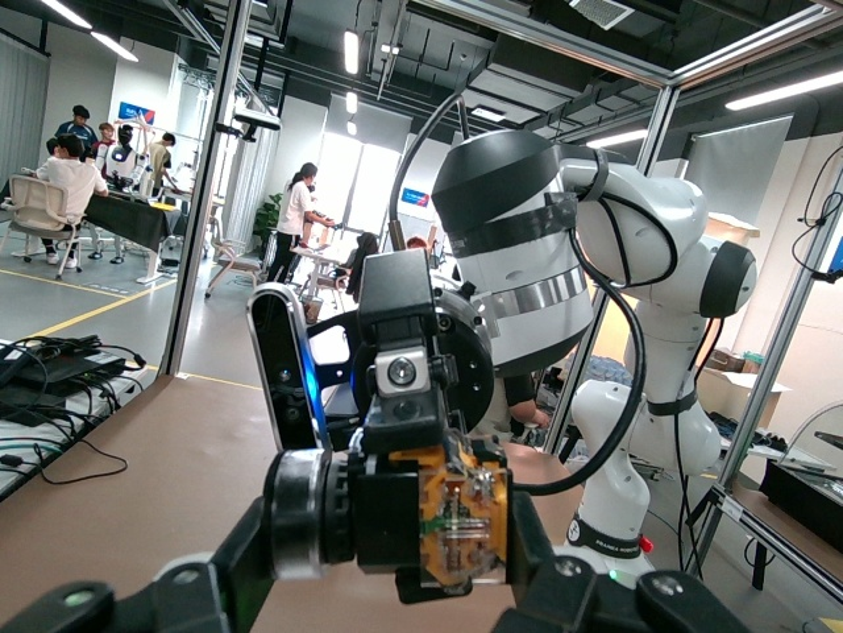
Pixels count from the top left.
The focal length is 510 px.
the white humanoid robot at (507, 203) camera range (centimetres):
35.4
